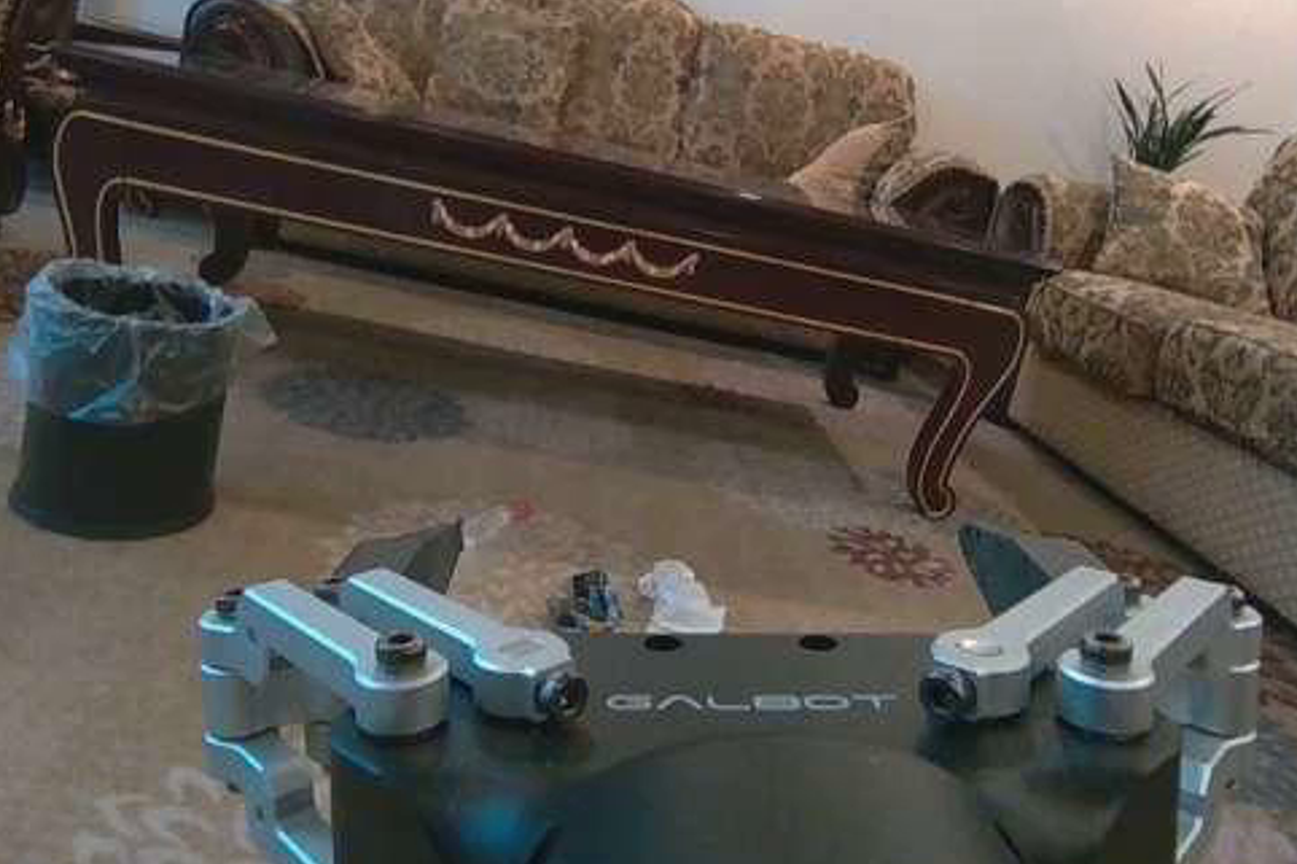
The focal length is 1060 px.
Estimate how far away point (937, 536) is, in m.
1.860
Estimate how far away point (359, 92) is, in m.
2.089
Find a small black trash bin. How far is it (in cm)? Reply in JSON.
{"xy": [127, 353], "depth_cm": 116.6}
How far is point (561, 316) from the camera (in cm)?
294.8
